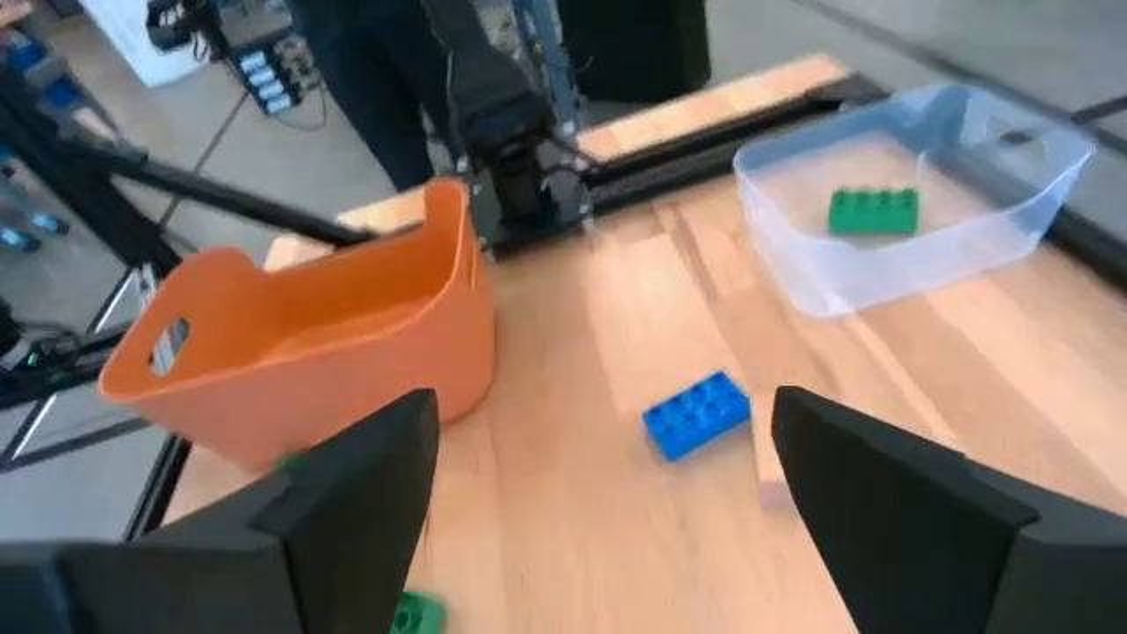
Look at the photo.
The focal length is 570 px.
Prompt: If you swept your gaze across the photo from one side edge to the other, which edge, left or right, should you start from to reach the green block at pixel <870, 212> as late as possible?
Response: Left.

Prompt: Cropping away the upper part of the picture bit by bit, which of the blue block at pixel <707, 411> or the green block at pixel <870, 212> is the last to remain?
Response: The blue block.

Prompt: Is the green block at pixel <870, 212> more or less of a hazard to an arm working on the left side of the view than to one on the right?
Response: Less.

